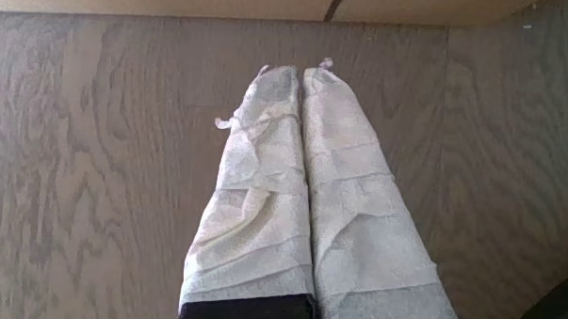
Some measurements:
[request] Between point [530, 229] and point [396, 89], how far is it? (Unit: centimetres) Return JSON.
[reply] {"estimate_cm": 19.3}
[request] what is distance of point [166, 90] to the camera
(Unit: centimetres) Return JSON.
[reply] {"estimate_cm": 61.0}
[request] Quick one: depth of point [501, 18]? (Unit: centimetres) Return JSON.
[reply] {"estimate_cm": 56.2}
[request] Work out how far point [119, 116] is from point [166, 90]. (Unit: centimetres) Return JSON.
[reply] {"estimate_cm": 5.5}
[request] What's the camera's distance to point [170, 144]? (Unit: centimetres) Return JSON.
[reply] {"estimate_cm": 61.2}
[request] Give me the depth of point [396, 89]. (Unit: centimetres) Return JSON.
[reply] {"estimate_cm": 62.2}
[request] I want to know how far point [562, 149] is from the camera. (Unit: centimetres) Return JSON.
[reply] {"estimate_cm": 63.1}
